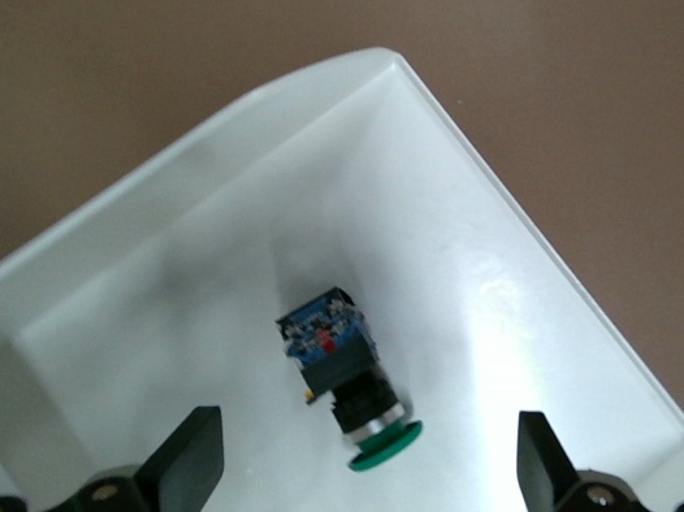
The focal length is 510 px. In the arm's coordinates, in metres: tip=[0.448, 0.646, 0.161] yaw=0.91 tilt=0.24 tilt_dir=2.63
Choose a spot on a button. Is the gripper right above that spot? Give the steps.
Button: pixel (342, 376)
Spot straight below the gripper: (388, 387)
Error right in the image ≈ -0.020 m
Error up in the image ≈ 0.006 m
Image right, in the arm's axes = (cos(yaw), sin(yaw)) = (cos(0.91), sin(0.91)) = (0.614, 0.790)
Image up, in the arm's axes = (-sin(yaw), cos(yaw)) = (-0.790, 0.614)
Move = error right × image right + error up × image up = -0.020 × (0.614, 0.790) + 0.006 × (-0.790, 0.614) = (-0.017, -0.012) m
Target = tip + move = (0.448, 0.646) + (-0.017, -0.012) = (0.431, 0.634) m
Length of the move = √((-0.017)² + (-0.012)²) = 0.021 m
Lined up (within 0.02 m)? 0.021 ≥ 0.02, so no
